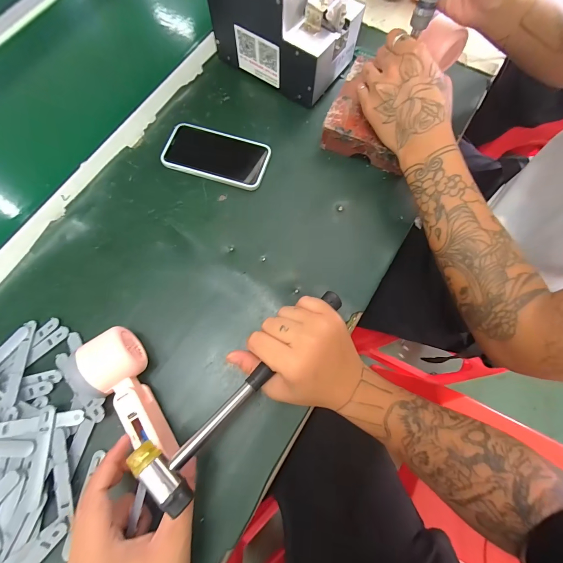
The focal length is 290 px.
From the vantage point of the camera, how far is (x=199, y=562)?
29.0 centimetres

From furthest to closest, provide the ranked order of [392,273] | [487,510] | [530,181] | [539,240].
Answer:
[392,273], [530,181], [539,240], [487,510]

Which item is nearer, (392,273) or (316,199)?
(316,199)

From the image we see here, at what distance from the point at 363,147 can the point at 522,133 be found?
784 millimetres

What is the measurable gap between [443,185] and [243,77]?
359 millimetres

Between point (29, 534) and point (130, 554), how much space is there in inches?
5.81

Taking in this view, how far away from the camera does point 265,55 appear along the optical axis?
41.9cm

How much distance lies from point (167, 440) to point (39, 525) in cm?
15.3

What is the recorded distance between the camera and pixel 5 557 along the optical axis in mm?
284

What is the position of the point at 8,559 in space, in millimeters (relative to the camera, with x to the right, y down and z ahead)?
(-264, 269, 284)

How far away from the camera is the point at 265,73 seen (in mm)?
446

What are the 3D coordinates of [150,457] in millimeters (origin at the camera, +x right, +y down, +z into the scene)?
(-108, 146, 243)

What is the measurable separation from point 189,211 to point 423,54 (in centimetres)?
32.8

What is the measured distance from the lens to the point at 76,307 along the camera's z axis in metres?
0.37

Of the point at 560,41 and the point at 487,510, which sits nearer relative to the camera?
the point at 487,510

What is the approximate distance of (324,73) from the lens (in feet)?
1.38

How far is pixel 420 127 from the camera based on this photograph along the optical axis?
0.33m

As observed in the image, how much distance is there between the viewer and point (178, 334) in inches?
13.84

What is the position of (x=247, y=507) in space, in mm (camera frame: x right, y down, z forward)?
(-35, 234, 304)

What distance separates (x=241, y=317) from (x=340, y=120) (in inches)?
11.58

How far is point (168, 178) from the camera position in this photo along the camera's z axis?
1.354 ft

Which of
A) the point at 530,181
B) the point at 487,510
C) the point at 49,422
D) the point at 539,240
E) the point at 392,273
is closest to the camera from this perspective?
the point at 487,510

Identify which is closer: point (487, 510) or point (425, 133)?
point (487, 510)
